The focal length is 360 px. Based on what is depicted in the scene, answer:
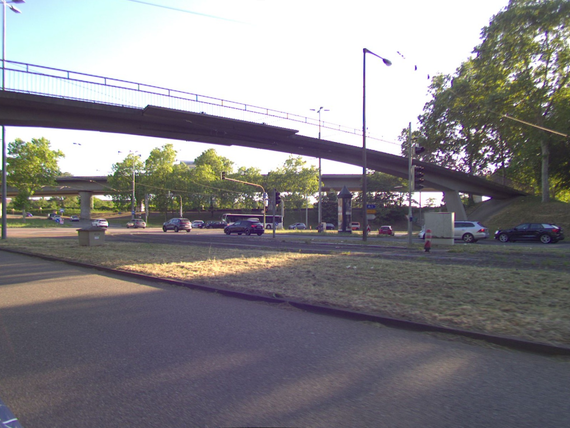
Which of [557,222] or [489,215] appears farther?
[489,215]

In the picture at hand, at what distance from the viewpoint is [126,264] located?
1054 cm

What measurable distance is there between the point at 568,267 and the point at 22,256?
59.3 feet

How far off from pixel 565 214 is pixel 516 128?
31.9 ft

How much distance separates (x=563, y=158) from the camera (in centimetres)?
4586

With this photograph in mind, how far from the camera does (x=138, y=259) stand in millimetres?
12391

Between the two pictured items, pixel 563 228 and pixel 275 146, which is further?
pixel 563 228

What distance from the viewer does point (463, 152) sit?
43893mm

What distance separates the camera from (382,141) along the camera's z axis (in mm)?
27490

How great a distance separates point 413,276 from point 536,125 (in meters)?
36.3

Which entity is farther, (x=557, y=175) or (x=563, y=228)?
(x=557, y=175)

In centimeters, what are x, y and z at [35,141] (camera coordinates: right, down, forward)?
(-4993, -1404, 6798)

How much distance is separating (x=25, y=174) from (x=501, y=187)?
7687cm

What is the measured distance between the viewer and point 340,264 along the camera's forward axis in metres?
10.6

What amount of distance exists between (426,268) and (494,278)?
1.85 m

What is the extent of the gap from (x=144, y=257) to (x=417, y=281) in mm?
9585

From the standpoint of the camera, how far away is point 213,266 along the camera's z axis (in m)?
9.70

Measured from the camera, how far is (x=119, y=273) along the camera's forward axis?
895 cm

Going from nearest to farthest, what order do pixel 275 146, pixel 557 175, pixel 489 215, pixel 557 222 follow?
pixel 275 146 < pixel 557 222 < pixel 489 215 < pixel 557 175

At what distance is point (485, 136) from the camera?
40.4m

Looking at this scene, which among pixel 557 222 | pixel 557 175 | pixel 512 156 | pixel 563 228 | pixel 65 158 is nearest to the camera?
pixel 563 228

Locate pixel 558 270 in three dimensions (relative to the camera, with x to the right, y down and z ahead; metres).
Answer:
(6.88, 1.38, 9.42)

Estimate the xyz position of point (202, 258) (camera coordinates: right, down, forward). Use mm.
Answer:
(-2892, 1513, 12266)
